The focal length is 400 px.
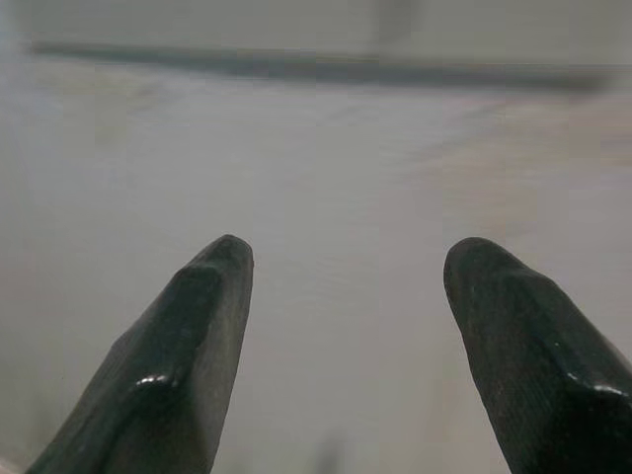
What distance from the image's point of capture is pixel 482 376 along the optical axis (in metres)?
0.081

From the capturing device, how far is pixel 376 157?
0.199 meters

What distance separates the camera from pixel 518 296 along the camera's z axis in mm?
69

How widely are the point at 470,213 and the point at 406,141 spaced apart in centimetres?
4.6

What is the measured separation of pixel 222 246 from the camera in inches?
3.47

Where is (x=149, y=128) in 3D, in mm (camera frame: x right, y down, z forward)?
(-106, -66, 253)

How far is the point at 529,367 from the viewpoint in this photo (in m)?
0.064

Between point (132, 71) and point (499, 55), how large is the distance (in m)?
0.201

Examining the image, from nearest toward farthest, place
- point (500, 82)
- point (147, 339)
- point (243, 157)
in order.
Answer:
point (147, 339)
point (500, 82)
point (243, 157)

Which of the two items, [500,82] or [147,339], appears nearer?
[147,339]

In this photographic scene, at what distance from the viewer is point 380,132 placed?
0.632 ft

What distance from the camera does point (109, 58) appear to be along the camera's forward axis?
242 mm

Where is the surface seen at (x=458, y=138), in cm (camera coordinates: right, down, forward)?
(6.3, -4.2, 17.9)

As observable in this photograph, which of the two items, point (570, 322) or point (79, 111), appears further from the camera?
point (79, 111)

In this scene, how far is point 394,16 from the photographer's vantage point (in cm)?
16.5

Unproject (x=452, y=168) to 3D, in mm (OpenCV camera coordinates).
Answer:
(63, -30, 186)

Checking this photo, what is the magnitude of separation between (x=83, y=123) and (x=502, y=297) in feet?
0.968

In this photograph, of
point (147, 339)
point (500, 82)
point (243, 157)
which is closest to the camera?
point (147, 339)

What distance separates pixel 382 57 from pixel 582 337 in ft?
0.484

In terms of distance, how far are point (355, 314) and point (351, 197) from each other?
7.6cm

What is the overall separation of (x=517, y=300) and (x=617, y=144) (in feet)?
0.416

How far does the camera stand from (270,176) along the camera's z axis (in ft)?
0.758
